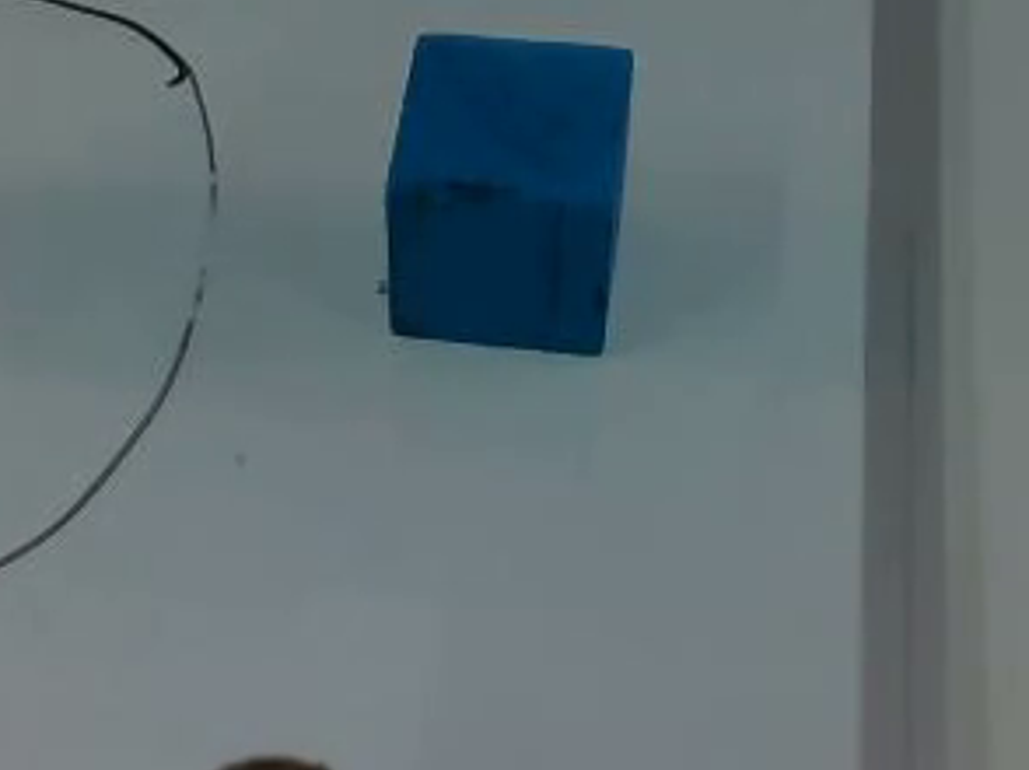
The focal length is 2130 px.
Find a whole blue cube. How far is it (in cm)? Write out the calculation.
Location: (505, 194)
Opposite edges: (489, 345), (520, 38)
Apparent size = √((520 - 489)² + (345 - 38)²) = 309 px
True size ≈ 6.8 cm
Distance = focal length × true size / apparent size = 2130 × 6.8 / 309 = 46.9 cm
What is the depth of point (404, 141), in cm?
45.0
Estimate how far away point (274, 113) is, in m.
0.533
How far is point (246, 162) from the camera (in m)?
0.522
